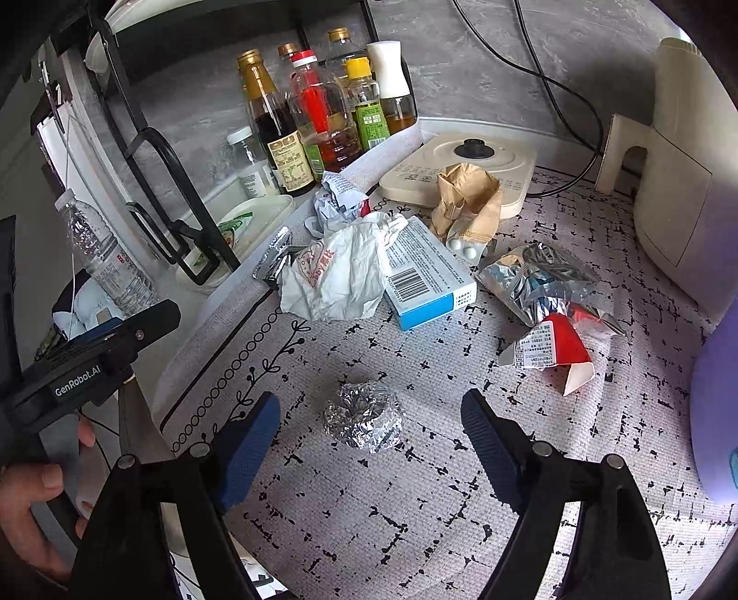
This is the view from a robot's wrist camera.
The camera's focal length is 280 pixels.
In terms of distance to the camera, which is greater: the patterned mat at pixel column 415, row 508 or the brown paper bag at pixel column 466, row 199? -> the brown paper bag
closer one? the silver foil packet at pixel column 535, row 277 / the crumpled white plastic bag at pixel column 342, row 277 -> the silver foil packet
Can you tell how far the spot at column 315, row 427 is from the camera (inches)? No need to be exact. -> around 7in
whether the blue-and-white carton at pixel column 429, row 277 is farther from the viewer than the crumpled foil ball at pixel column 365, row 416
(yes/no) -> yes
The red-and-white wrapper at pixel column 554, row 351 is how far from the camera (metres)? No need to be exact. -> around 0.15m
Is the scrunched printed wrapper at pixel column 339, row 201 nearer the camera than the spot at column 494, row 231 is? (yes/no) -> no
